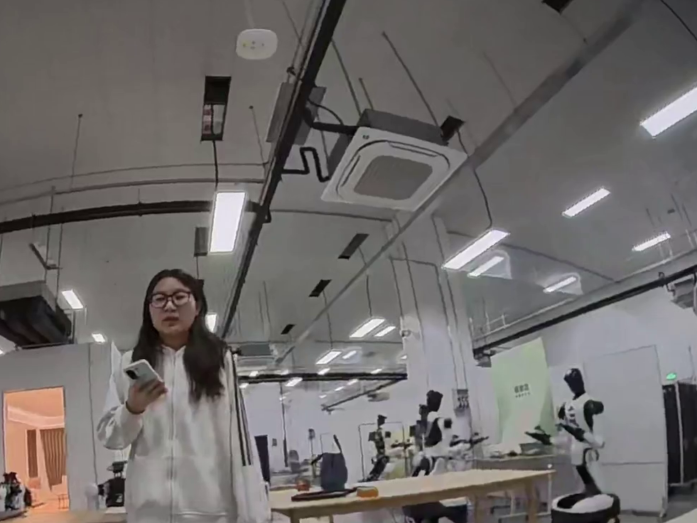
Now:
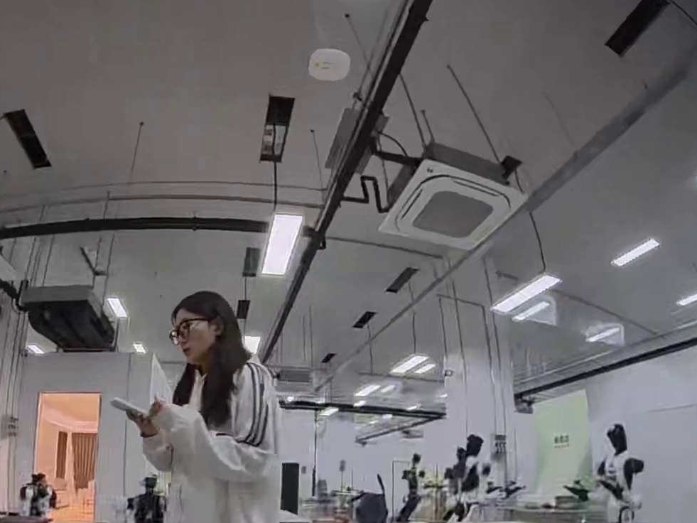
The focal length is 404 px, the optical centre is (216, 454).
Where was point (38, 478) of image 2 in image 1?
[10, 476]
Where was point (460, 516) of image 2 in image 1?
[427, 471]
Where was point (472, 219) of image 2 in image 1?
[413, 181]
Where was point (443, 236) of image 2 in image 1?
[386, 200]
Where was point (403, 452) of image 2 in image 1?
[369, 415]
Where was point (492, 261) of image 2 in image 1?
[440, 220]
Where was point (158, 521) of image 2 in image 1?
[124, 501]
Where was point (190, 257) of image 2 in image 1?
[140, 242]
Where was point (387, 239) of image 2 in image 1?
[332, 207]
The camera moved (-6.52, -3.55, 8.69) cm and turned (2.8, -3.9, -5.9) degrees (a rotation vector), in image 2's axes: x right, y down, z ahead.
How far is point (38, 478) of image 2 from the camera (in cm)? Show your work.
Match in image 1: (10, 476)
Lens distortion: too large to triangulate
Depth ≈ 388.0 cm
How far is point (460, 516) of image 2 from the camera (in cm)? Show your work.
Match in image 1: (427, 471)
Lens distortion: too large to triangulate
Depth ≈ 405.2 cm
